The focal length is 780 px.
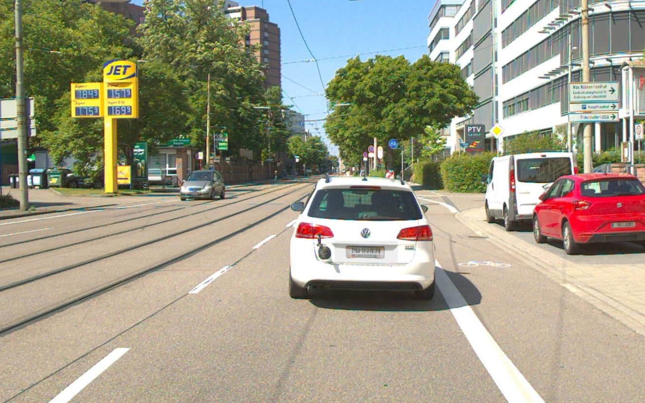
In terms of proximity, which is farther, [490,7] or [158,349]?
[490,7]

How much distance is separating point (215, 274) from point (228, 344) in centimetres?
448

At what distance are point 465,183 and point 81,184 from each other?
30.2 m

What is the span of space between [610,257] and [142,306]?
804 centimetres

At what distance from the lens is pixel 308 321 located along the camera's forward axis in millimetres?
8015

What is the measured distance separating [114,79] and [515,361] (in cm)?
4574

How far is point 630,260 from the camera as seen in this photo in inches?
489

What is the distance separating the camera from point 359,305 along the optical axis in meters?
8.87

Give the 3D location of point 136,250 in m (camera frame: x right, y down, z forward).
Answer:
(-3.52, 0.89, 15.10)

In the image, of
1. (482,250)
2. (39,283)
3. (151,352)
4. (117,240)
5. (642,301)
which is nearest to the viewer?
(151,352)

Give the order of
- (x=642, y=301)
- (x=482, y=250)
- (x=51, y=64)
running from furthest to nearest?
(x=51, y=64), (x=482, y=250), (x=642, y=301)

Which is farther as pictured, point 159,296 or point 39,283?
point 39,283

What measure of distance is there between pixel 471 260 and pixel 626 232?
3.36 m

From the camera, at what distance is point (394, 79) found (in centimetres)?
5109

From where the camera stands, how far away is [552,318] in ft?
27.2

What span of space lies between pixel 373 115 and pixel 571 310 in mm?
44429

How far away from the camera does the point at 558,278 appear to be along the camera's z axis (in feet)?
37.0

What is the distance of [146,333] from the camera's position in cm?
740

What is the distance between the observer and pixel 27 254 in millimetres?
14841

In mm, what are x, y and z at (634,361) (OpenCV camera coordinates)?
(2547, 1247, 6323)

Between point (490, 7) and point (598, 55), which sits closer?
point (598, 55)

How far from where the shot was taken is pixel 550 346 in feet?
22.6

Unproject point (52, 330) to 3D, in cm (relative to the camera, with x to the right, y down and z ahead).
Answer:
(-257, 117, 768)
